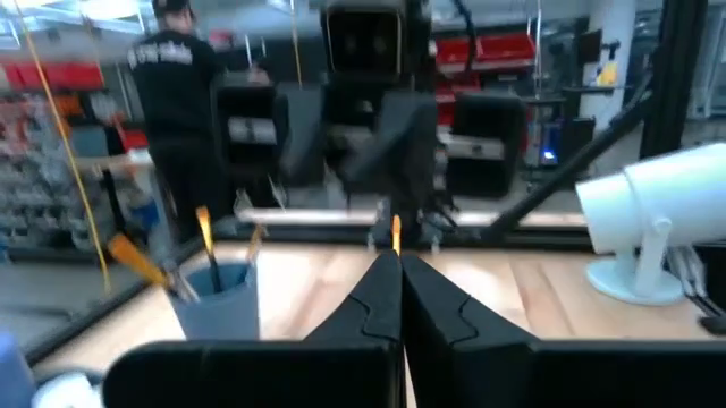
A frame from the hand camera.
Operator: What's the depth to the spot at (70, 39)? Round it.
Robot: Roughly 349 cm.
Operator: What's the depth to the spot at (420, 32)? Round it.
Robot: Roughly 21 cm.
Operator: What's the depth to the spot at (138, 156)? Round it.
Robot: Roughly 227 cm.
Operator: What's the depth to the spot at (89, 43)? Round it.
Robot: Roughly 354 cm.
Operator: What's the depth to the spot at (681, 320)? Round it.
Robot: Roughly 41 cm.
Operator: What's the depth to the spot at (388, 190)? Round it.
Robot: Roughly 18 cm.
